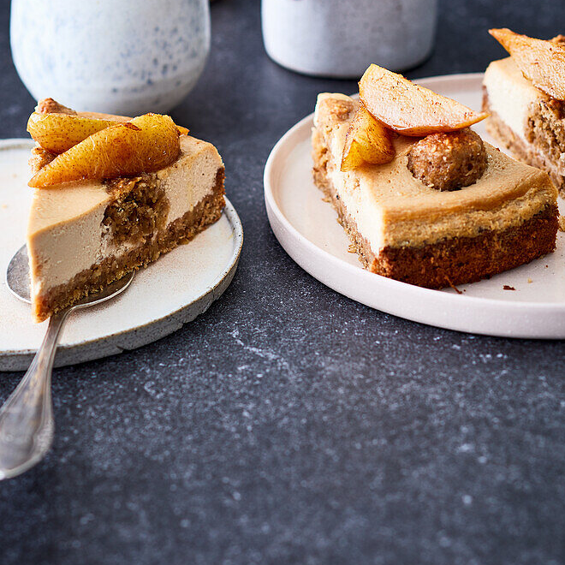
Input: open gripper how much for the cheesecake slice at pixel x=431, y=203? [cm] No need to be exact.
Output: 6 centimeters
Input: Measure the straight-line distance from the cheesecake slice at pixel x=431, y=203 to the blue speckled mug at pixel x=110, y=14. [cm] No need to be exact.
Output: 17 centimeters
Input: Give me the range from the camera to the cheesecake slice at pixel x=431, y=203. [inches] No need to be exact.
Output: 23 inches
